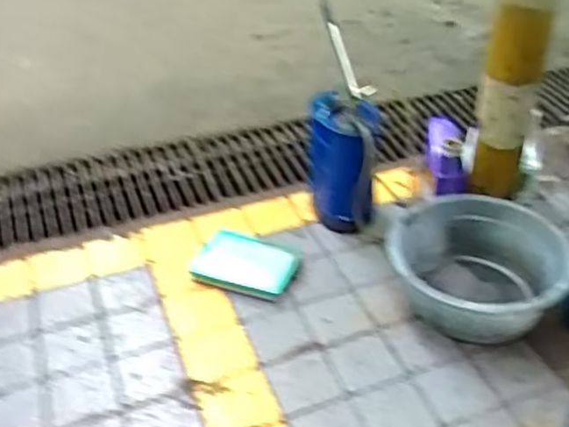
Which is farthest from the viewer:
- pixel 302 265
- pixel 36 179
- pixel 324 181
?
pixel 36 179

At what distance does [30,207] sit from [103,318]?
0.689m

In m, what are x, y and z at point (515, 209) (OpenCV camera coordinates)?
(0.592, -0.011, 1.702)

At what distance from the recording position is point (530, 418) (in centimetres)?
141.9

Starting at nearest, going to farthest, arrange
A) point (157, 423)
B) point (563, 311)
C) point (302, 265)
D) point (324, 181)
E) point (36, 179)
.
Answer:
point (157, 423) → point (563, 311) → point (302, 265) → point (324, 181) → point (36, 179)

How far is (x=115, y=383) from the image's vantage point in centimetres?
155.4

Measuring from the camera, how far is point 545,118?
230.3 cm

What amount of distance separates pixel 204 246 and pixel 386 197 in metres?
0.595

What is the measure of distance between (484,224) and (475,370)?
0.409 m

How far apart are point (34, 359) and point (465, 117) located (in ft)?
5.483

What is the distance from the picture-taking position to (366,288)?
1.725m

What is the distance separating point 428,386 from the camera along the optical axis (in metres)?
1.492

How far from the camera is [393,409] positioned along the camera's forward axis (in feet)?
4.775

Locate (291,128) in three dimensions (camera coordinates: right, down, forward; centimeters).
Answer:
(2.7, -31.3, 249.1)

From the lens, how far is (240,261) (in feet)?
6.062

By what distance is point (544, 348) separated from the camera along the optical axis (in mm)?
1658

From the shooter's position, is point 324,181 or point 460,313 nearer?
point 460,313

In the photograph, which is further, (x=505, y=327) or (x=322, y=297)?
(x=322, y=297)

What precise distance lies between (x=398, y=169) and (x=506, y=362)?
82.1 centimetres

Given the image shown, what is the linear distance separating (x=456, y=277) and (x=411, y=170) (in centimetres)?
49.0

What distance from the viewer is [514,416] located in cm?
143.3

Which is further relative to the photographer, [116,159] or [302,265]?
[116,159]

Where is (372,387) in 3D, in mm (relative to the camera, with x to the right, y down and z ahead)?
(197, 391, 1504)
